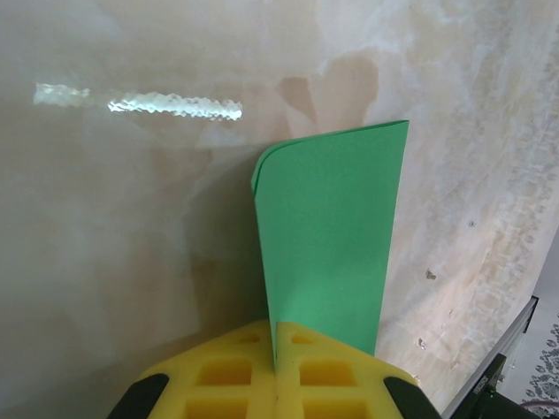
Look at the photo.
**Ranking the point at 401,378 and the point at 431,367 by distance from the camera, which comes out farther? Format: JSON**
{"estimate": "point at 431,367"}

**Ranking the point at 42,119 and the point at 267,84 by distance from the camera, which comes out farther? Format: JSON**
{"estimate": "point at 267,84"}

**Ranking the point at 454,257 and the point at 223,134 by distance from the camera, which comes out farther? Format: JSON**
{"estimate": "point at 454,257"}

**Kindly provide the distance between the point at 169,278 and the point at 223,134. Give it in m. Format: JSON**
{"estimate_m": 0.032}

**Please tell me the depth of the point at 169,278 as seen from the camera. Give it in m. Format: JSON**
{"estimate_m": 0.073}

